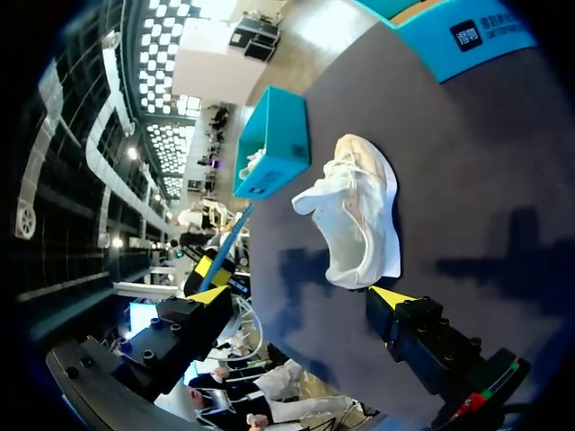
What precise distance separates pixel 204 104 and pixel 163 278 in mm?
6854

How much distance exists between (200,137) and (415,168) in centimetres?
816.4

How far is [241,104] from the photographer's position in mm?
5212

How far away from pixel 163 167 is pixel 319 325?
9.282 meters

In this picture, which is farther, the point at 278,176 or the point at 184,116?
the point at 184,116

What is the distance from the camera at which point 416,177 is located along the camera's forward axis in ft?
0.870

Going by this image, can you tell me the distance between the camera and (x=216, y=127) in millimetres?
6398

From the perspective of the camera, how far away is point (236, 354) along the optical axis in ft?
9.578

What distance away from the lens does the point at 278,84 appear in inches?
119.52

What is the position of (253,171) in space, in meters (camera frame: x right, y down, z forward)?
(-0.139, -0.150, 0.542)

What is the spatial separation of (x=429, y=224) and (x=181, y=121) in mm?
8561

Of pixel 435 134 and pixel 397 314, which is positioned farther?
pixel 435 134

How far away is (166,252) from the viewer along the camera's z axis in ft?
20.432

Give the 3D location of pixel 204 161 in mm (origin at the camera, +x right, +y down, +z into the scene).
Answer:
(-3871, -2416, 6680)

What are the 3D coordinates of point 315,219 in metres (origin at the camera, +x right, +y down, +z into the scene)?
(0.025, -0.002, 0.308)

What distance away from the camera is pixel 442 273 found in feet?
0.707

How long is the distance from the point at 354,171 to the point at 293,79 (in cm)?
315.9

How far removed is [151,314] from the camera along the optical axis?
122.4cm

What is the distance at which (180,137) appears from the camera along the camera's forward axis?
20.645ft

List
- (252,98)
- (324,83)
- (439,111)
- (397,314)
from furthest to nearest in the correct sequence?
1. (252,98)
2. (324,83)
3. (439,111)
4. (397,314)

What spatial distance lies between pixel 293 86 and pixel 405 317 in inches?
127.83

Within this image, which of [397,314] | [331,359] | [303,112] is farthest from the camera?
[303,112]

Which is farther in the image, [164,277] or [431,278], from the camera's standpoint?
[164,277]
